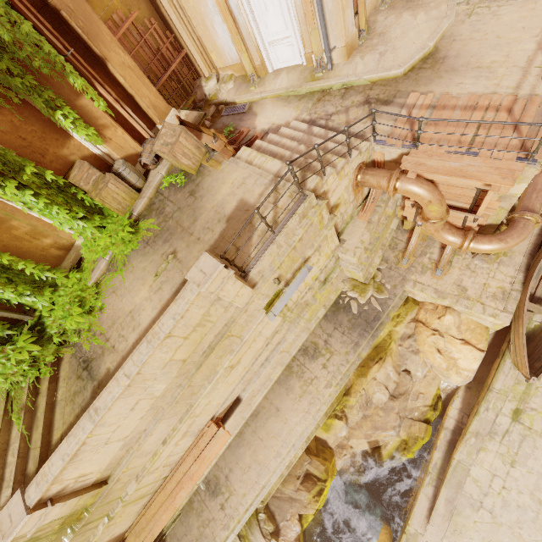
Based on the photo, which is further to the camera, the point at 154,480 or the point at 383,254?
the point at 383,254

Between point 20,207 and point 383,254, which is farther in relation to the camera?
point 383,254

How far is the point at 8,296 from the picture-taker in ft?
22.5

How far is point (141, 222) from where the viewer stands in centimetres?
791

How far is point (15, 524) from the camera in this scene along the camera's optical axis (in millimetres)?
4469

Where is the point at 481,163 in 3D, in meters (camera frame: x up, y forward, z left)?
(2.41, 6.04, -4.69)

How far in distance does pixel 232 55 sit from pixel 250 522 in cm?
1644

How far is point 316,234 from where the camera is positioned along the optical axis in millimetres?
6852

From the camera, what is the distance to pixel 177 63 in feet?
31.5

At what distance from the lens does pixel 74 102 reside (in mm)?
6570

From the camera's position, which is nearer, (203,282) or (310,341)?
(203,282)

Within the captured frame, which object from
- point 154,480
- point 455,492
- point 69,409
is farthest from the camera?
point 455,492

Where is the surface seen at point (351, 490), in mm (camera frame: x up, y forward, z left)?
(-8483, 10461, -3122)

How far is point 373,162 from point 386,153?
1.56 ft

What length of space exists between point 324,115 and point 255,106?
2814mm

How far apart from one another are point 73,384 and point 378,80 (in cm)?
1179

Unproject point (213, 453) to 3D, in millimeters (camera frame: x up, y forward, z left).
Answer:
(-5085, 7551, 1593)

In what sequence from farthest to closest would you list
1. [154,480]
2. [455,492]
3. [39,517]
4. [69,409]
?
1. [455,492]
2. [154,480]
3. [69,409]
4. [39,517]

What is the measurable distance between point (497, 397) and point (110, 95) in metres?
14.2

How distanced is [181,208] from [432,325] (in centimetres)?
869

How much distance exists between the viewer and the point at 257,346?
7750mm

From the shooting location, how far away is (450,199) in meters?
7.59

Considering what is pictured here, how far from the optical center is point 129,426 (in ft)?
17.9
